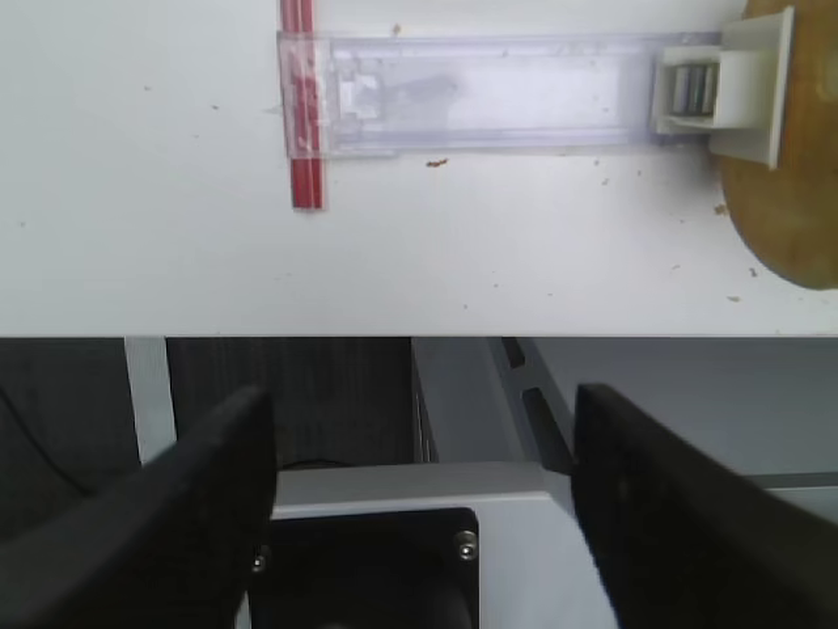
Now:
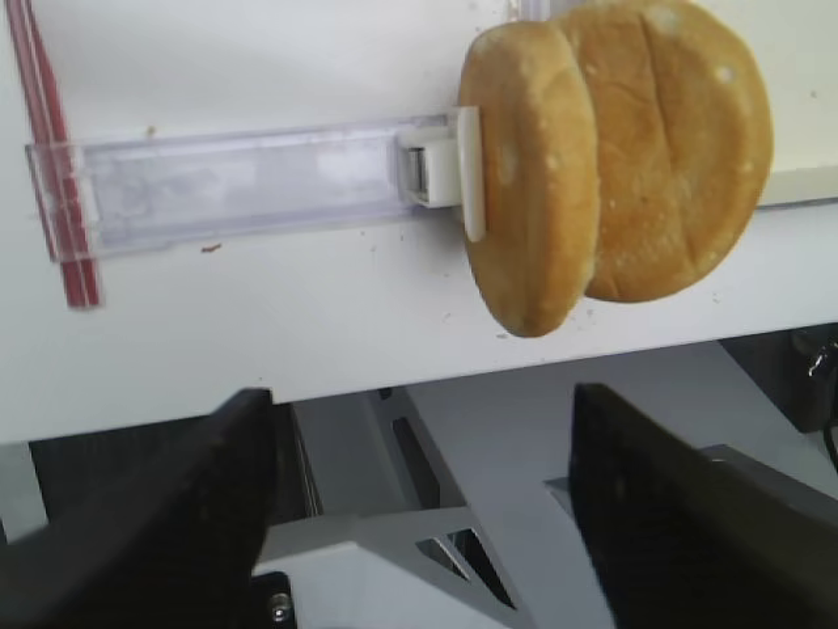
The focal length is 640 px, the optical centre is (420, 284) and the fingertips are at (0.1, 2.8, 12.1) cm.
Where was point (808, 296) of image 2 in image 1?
out of view
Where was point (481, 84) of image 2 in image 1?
out of view
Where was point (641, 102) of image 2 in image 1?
out of view
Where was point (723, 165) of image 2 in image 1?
out of view
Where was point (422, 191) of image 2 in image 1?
[688, 114]
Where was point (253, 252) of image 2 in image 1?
[479, 172]
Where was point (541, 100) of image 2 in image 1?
out of view
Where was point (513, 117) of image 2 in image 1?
out of view
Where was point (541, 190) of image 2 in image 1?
out of view
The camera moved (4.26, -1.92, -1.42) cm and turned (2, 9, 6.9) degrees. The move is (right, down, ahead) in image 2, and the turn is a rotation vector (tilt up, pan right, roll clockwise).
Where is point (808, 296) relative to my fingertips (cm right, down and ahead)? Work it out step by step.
Same point in image 1: out of view, so can't triangulate
Depth by eye ≈ 28.7 cm
Right of the camera ≈ 17.2 cm
Down from the camera ≈ 0.5 cm
From the fingertips = (right, down, depth) - fingertips = (17.2, 0.5, 28.7) - (0.1, 2.8, 12.1) = (17.1, -2.3, 16.6) cm
Would the fingertips close on that exact spot? no
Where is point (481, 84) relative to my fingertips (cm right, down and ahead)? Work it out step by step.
Same point in image 1: out of view, so can't triangulate
Depth by eye ≈ 18.6 cm
Right of the camera = (x - centre x) × depth / focal length = (481 - 420) × 18.6 / 640 = 1.8 cm
Down from the camera = (y - centre y) × depth / focal length = (84 - 284) × 18.6 / 640 = -5.8 cm
From the fingertips = (right, down, depth) - fingertips = (1.8, -5.8, 18.6) - (0.1, 2.8, 12.1) = (1.7, -8.6, 6.5) cm
Would the fingertips close on that exact spot? no
